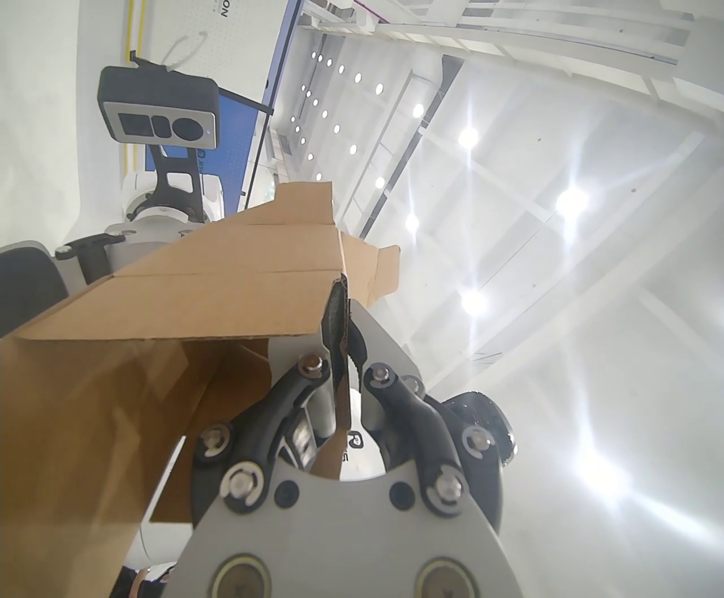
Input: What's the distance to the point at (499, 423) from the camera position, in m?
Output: About 0.536 m.
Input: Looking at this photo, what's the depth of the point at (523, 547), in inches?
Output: About 134.9 in.
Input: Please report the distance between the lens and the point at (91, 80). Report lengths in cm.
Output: About 152.1 cm.
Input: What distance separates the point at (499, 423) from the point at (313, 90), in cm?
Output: About 916.8 cm.
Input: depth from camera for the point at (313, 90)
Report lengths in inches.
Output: About 285.6 in.
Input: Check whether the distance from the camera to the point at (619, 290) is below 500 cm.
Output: Yes.
